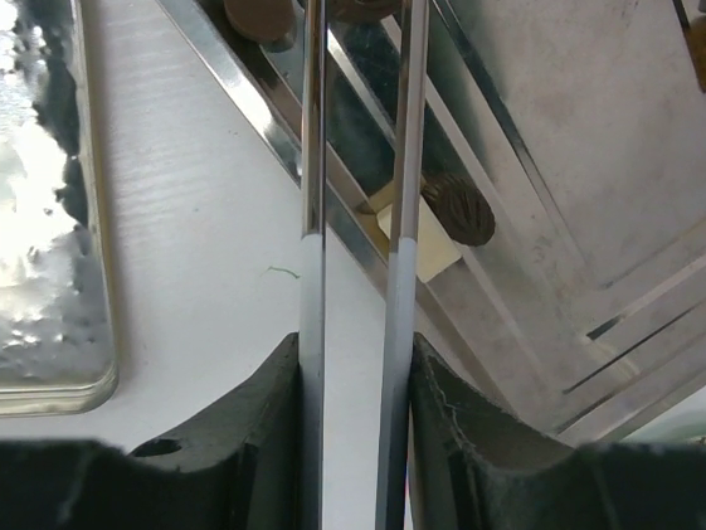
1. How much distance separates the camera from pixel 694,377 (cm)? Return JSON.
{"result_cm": 29.2}
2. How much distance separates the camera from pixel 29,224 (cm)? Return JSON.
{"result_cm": 21.4}
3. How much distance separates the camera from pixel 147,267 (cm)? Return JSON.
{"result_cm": 23.0}
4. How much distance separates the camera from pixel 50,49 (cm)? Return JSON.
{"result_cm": 19.4}
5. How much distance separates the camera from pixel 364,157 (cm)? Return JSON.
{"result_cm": 22.7}
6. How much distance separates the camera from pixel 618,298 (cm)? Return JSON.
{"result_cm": 27.5}
